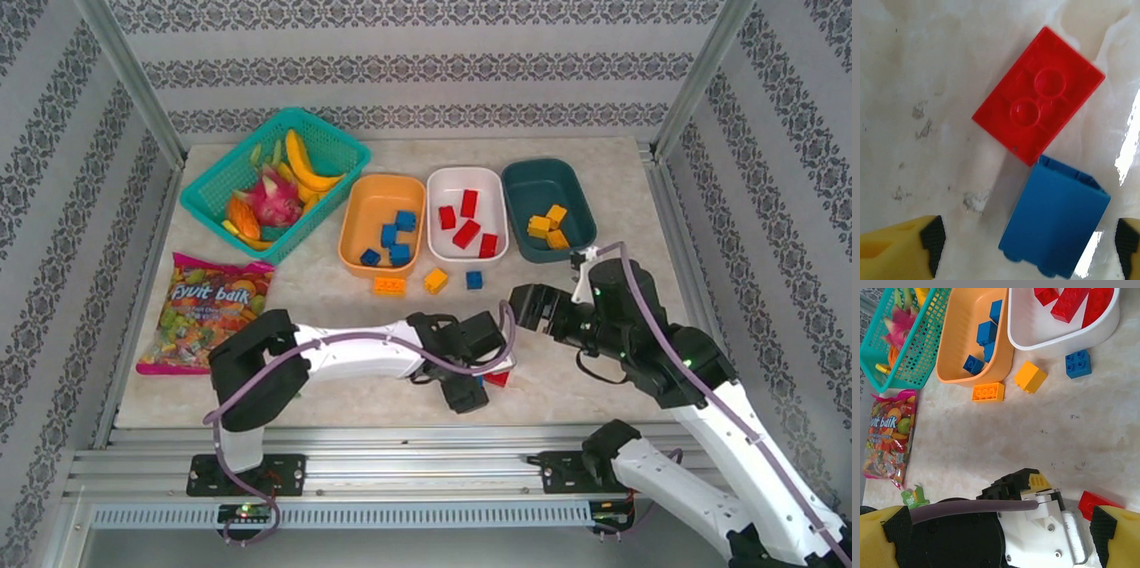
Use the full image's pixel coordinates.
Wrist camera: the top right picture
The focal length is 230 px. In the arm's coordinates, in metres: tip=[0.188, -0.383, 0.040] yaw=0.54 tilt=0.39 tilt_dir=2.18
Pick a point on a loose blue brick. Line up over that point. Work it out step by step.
Loose blue brick: pixel (1055, 224)
Spot straight below the gripper: (1030, 225)
Gap right in the picture ≈ 0.010 m
Gap up in the picture ≈ 0.003 m
Picture right, in the arm's axes = (cos(yaw), sin(yaw)) = (cos(0.54), sin(0.54)) = (0.858, 0.514)
Picture up, in the arm's axes = (-sin(yaw), cos(yaw)) = (-0.514, 0.858)
Move = gap right × picture right + gap up × picture up = 0.010 × (0.858, 0.514) + 0.003 × (-0.514, 0.858) = (0.007, 0.008) m
Goal = tip + move = (0.188, -0.383) + (0.007, 0.008) = (0.195, -0.375) m
Distance to move = √(0.007² + 0.008²) = 0.011 m
Lined up already (within 0.02 m)? 0.011 < 0.02, so yes
